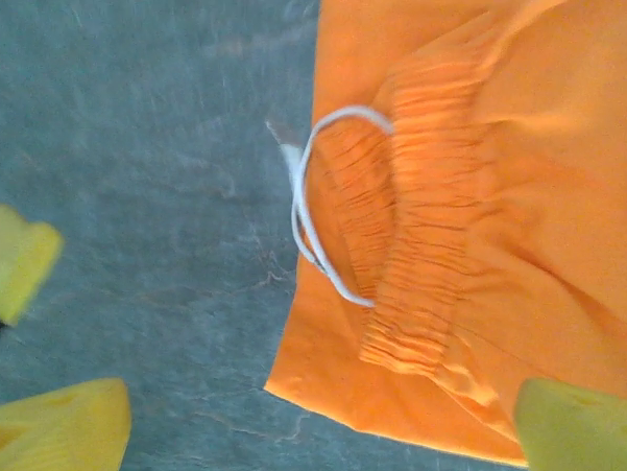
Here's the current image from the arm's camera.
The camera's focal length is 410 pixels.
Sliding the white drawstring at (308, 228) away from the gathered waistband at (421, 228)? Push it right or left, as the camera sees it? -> Left
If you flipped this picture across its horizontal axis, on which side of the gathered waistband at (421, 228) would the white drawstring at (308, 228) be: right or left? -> Left
